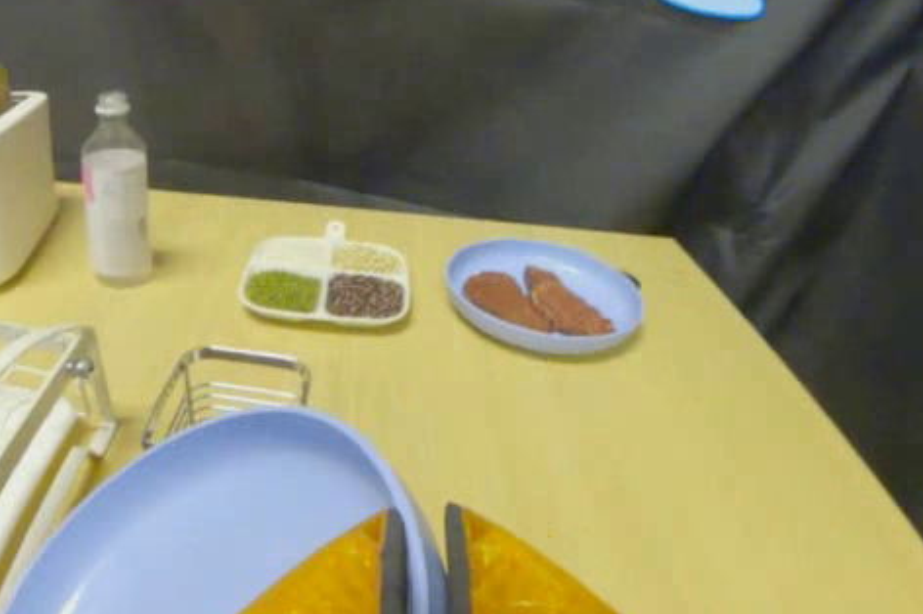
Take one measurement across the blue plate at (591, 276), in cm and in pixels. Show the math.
Actual size ≈ 20.1 cm
Edge pixels: (446, 278), (642, 317)
Size in the image = √((642 − 446)² + (317 − 278)²) = 200 px
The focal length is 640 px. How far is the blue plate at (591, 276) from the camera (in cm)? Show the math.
Distance = focal length × actual size / size in the image = 640 × 20.1 / 200 = 64.3 cm
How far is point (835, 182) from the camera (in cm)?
84.3
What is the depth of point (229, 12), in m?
0.77
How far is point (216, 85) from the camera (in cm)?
81.6
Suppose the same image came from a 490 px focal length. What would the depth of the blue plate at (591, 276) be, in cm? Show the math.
Distance = focal length × actual size / size in the image = 490 × 20.1 / 200 = 49.2 cm
